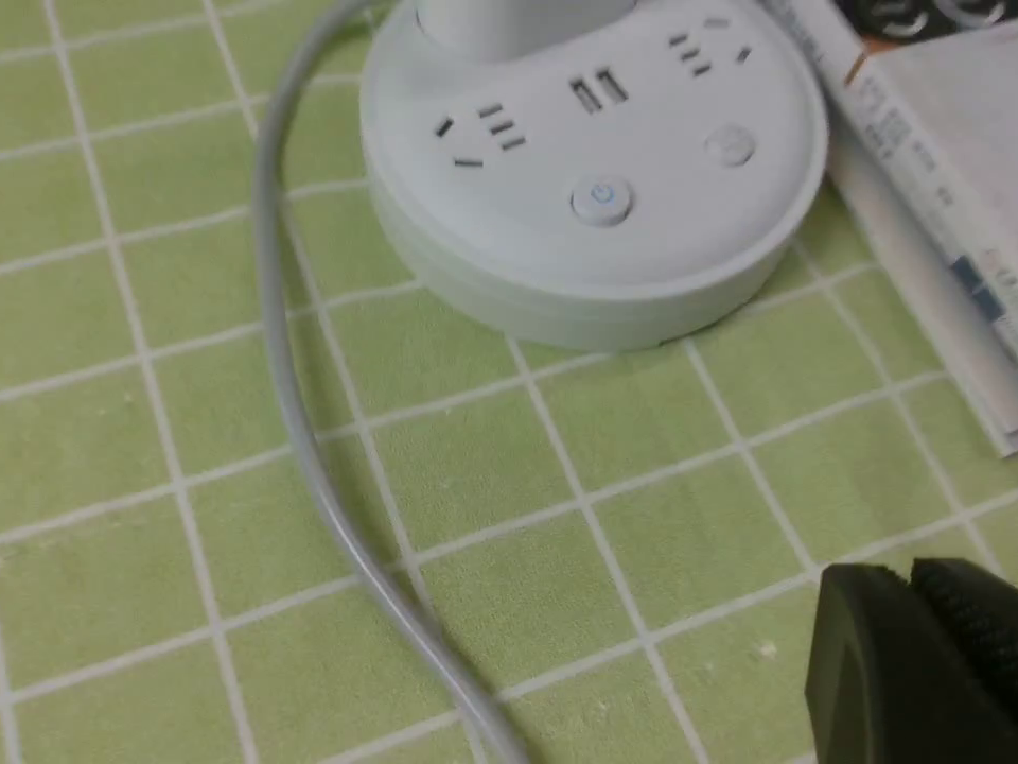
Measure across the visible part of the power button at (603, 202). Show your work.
Physical span ≈ 1.7 cm
Opposite edges: (569, 202), (632, 202)
Apparent span = 632 - 569 = 63 px
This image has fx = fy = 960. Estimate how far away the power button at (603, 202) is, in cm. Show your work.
Depth = focal length * physical span / apparent span = 960 * 1.7 / 63 = 25.9 cm
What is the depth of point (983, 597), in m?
0.104
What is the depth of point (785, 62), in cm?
29.7
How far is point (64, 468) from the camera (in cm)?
25.7
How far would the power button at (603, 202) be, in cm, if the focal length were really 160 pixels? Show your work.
Depth = focal length * physical span / apparent span = 160 * 1.7 / 63 = 4.3 cm
